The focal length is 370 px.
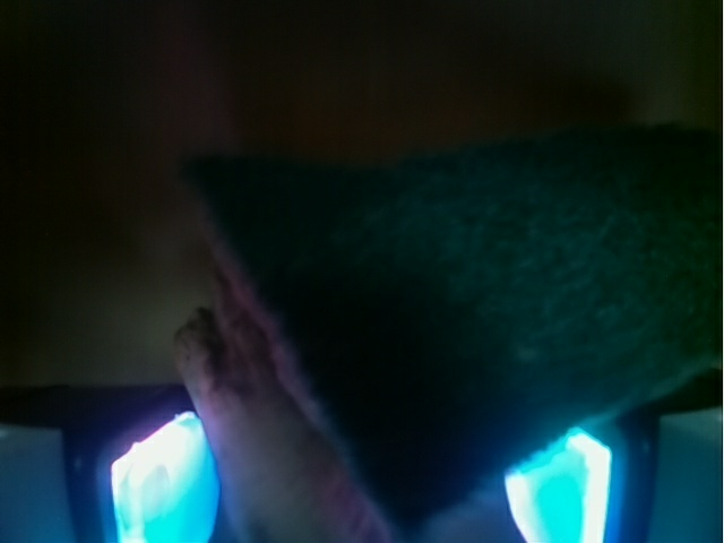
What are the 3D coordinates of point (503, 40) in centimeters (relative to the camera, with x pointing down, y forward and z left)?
(-5.8, 8.8, -3.9)

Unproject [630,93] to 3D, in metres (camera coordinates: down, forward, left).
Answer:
(-0.048, 0.089, -0.074)

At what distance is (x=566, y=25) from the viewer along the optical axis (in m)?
0.089

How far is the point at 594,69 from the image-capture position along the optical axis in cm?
8.9

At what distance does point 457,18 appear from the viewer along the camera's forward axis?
0.087 metres

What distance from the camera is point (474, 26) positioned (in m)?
0.087

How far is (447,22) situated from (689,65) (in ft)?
0.239

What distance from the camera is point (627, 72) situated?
0.292ft

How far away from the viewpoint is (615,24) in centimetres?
9.0

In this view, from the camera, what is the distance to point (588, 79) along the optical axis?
89mm

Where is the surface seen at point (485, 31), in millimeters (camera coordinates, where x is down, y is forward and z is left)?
(-61, 88, -35)

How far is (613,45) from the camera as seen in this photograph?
0.089m

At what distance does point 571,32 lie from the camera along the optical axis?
0.089 m
